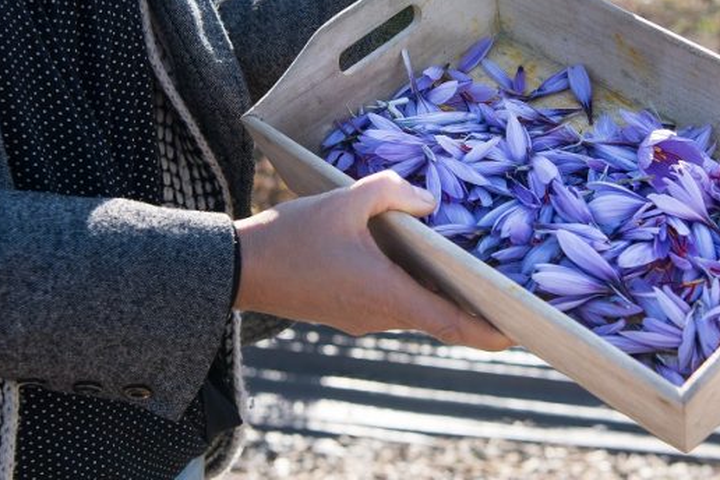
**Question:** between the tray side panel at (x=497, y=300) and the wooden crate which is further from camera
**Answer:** the wooden crate

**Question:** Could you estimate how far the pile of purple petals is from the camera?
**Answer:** approximately 1132 mm

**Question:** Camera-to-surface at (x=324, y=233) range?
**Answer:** approximately 1041 mm

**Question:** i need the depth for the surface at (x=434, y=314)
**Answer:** approximately 1065 mm

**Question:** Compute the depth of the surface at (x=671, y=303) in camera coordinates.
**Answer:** approximately 1055 mm

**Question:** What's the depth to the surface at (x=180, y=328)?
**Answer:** approximately 1023 mm

